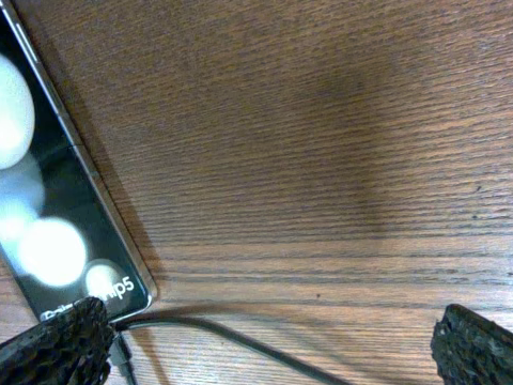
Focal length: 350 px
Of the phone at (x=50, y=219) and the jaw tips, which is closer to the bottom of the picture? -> The jaw tips.
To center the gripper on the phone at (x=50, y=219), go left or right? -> Left.
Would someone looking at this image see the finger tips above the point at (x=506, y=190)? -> No.
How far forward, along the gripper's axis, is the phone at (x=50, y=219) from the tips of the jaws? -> Approximately 75mm.
